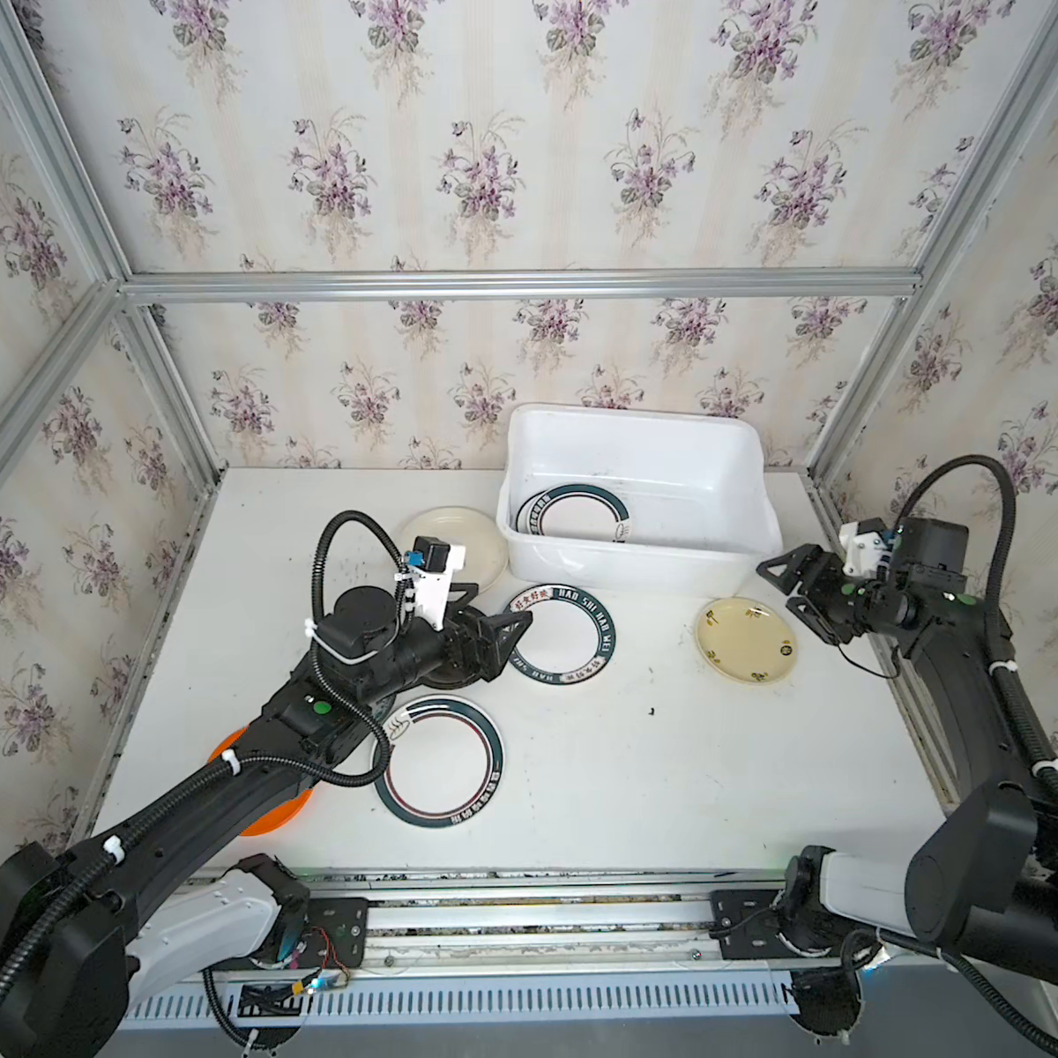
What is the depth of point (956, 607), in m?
0.59
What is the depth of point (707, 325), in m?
1.08
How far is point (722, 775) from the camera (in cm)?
87.5
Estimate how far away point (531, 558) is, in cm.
107.0
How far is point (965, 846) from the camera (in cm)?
42.0
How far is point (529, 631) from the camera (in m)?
1.02
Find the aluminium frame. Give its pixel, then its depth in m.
(911, 284), 0.988 m
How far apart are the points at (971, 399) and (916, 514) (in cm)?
19.7
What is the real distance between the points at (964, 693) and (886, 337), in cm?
76.3
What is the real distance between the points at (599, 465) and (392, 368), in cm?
41.4
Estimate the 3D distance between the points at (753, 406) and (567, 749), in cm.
72.7
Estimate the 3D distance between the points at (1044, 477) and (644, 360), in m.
0.59
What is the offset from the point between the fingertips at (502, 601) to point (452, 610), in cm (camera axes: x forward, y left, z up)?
2.1, 5.9, -1.3
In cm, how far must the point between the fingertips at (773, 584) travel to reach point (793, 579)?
8.8
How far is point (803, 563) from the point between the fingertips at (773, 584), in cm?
9.6
